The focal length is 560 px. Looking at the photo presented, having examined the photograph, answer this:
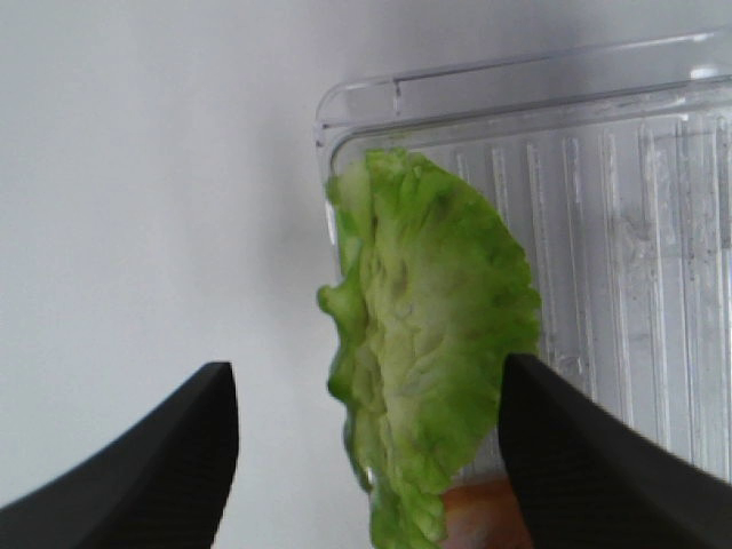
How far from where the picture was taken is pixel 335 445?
0.197 metres

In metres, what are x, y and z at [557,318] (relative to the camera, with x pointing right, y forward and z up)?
(0.063, 0.186, -0.023)

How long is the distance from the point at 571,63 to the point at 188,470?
0.154 metres

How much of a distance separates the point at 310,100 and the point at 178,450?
0.396 ft

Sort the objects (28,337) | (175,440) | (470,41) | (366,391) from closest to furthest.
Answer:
(175,440), (366,391), (470,41), (28,337)

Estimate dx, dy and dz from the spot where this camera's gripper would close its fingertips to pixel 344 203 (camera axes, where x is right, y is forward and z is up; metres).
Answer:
(-0.004, 0.008, 0.042)

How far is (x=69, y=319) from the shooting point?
193 millimetres

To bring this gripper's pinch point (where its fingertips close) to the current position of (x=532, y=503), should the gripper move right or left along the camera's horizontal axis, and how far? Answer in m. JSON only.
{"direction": "right", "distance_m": 0.031}

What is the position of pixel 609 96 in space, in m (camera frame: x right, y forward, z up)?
(0.075, 0.174, 0.047)

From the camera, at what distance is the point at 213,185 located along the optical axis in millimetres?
184

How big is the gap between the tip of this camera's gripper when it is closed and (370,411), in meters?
0.004

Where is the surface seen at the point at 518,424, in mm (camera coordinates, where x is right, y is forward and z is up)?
(29, 108, -33)

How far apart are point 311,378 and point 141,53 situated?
118mm

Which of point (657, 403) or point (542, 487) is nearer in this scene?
point (542, 487)

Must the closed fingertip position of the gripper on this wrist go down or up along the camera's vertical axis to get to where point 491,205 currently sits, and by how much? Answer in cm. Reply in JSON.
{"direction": "up", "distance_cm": 4.6}

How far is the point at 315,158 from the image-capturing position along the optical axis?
0.594 ft

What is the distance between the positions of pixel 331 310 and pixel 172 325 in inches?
3.87

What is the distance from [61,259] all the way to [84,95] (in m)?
0.054

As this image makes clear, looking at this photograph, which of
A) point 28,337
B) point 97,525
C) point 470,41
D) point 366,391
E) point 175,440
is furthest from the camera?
point 28,337

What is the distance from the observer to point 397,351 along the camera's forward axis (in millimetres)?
165

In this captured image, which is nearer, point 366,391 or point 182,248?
point 366,391

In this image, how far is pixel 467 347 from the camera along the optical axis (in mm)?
182

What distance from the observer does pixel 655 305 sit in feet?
0.601

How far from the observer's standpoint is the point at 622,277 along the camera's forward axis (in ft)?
0.598

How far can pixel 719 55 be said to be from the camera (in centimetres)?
17.1

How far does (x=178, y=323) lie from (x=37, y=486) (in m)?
0.082

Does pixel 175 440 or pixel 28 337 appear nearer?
pixel 175 440
